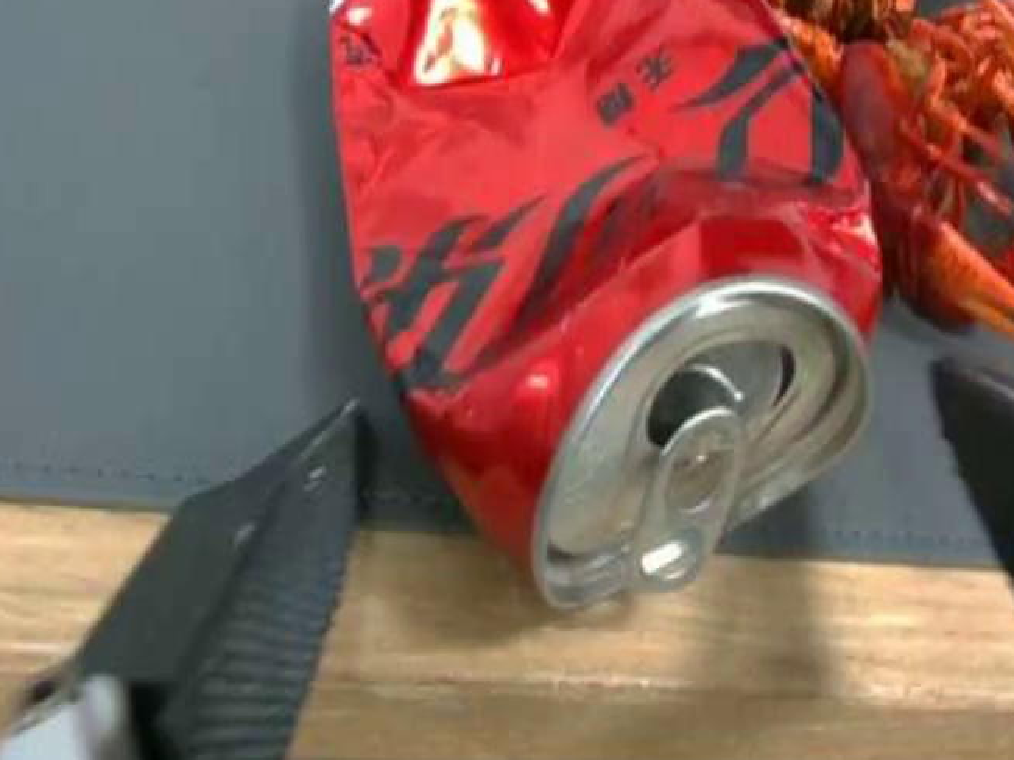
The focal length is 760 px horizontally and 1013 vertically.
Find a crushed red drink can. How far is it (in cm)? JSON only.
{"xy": [617, 256], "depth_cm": 9.5}
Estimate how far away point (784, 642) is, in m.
0.122
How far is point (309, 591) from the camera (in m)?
0.103
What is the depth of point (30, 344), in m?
0.123
